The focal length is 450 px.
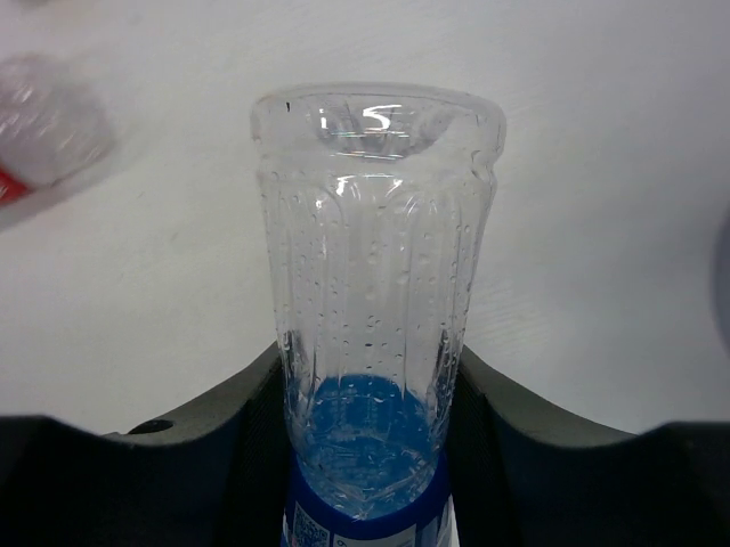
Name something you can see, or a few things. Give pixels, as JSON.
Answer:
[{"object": "clear blue-labelled bottle", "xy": [376, 286]}]

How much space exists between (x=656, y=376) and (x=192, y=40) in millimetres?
364

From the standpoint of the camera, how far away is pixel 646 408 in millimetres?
289

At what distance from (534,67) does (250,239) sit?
0.678 ft

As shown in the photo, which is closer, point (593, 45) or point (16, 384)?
point (593, 45)

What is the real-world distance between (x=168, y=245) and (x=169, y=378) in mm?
87

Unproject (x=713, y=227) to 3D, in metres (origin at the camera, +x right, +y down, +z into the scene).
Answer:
(0.215, -0.034, 0.280)

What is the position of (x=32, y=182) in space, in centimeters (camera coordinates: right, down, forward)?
(-19.7, -5.6, 25.5)

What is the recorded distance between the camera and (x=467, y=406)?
0.297 feet

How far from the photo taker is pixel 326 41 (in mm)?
275

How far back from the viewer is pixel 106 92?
0.913 ft

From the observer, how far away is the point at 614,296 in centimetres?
28.4

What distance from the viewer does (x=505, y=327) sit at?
0.287 meters

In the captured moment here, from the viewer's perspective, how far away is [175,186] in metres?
0.282

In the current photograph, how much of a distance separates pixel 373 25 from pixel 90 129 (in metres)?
0.189

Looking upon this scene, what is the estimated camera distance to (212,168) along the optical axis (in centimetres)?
28.1
